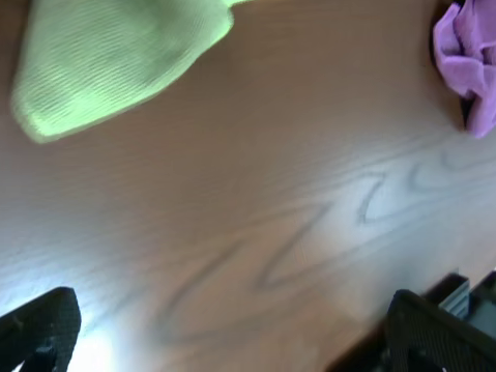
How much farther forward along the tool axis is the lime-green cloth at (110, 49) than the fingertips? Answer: 0.118 metres
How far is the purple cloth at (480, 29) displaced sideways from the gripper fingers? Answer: 0.280 metres to the right
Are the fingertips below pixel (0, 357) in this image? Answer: no
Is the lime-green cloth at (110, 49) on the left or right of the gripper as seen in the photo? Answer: left
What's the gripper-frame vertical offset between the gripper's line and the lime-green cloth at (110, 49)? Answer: 0.059 metres up
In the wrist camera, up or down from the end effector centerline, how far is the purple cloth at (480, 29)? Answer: 0.066 metres up
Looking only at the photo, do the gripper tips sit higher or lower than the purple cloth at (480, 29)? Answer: lower
